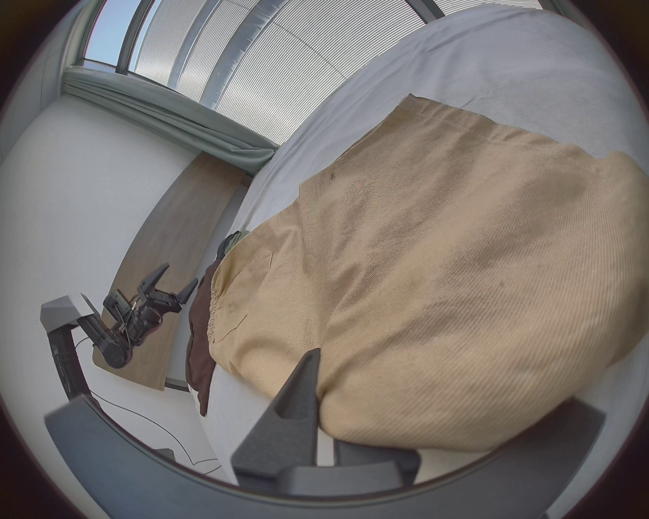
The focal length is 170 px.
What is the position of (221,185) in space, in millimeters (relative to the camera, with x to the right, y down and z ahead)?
(-716, -527, 1073)

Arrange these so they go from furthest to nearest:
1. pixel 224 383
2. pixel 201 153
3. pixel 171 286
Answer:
pixel 201 153 → pixel 171 286 → pixel 224 383

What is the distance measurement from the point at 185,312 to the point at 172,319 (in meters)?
0.076

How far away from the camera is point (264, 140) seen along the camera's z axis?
1.029m

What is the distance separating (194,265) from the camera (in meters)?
0.822

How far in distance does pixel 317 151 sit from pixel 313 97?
921mm

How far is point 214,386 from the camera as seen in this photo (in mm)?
282

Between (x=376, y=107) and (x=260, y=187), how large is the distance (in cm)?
61.9

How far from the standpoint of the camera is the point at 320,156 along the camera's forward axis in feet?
1.009

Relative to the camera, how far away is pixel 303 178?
33.0 centimetres

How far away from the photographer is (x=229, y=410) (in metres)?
0.201

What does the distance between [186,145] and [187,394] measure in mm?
1559

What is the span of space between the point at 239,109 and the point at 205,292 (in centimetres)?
116.5

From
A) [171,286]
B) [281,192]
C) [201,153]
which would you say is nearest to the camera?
[281,192]

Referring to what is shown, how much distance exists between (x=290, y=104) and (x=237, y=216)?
30.96 inches

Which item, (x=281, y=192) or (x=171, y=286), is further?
(x=171, y=286)

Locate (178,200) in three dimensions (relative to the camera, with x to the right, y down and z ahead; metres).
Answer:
(-0.879, -0.365, 0.847)

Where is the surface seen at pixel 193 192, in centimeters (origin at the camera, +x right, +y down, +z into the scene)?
(-83.0, -43.4, 92.2)

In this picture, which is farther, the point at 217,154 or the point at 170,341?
the point at 217,154

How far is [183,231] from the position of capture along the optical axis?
82.6 centimetres

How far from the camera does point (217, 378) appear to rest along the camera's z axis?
0.286 metres

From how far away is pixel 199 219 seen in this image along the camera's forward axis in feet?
2.986

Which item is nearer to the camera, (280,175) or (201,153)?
(280,175)
